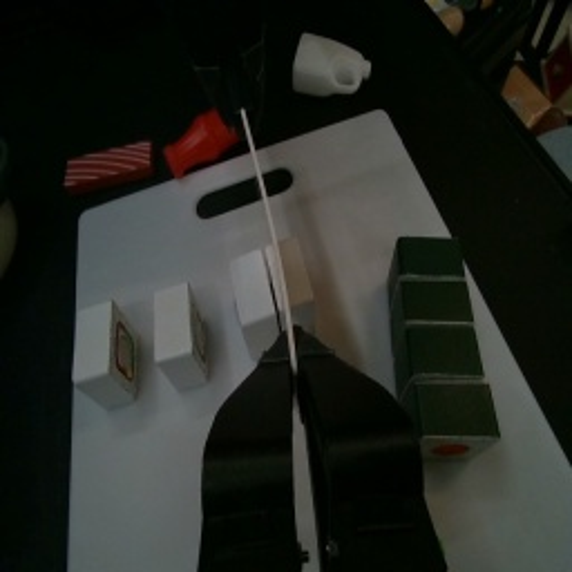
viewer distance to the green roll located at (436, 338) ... 18 centimeters
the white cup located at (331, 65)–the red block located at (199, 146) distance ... 13 centimeters
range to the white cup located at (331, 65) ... 30 centimeters
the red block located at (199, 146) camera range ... 28 centimeters
